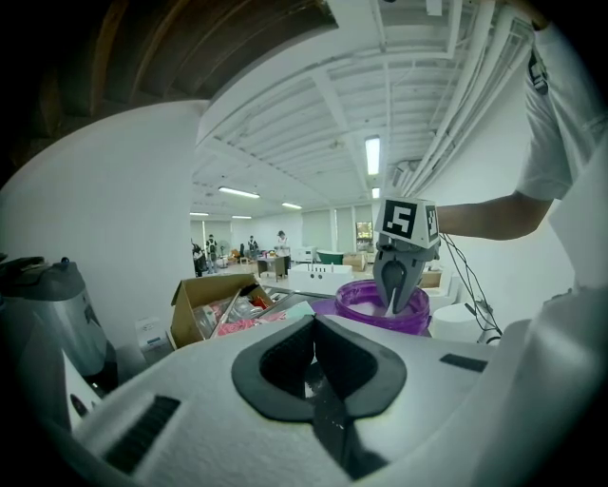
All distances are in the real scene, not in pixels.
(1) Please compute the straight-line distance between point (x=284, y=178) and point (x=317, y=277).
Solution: Approximately 2.48 m.
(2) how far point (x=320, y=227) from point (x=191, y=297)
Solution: Approximately 4.54 m.
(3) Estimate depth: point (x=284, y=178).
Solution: Approximately 3.32 m.
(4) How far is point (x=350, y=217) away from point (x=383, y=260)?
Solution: Approximately 4.77 m.
